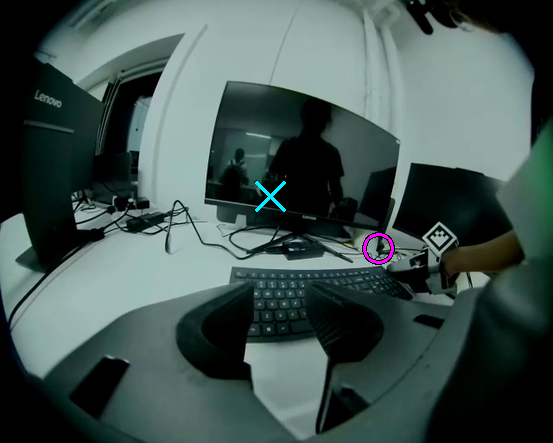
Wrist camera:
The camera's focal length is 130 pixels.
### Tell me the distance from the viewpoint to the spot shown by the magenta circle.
It's 52 cm away.

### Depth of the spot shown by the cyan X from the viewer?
It's 36 cm away.

